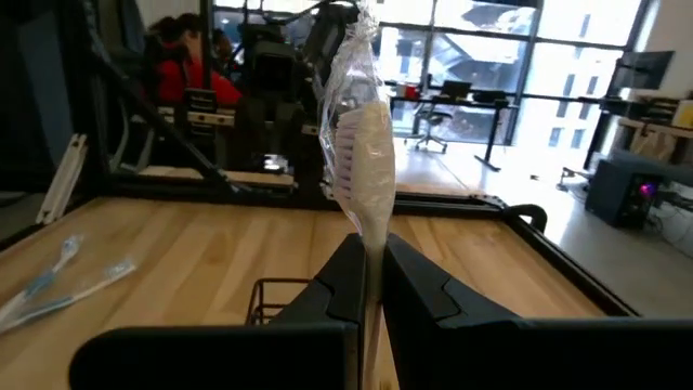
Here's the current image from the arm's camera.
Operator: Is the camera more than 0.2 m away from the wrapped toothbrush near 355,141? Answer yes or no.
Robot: no
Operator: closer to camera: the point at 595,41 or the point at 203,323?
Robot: point at 203,323
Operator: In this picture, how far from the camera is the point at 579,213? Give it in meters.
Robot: 2.95
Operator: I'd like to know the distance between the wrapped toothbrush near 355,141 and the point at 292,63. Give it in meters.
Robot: 0.32
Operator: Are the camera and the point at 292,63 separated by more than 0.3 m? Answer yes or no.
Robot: yes
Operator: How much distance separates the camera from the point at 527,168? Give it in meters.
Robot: 3.90
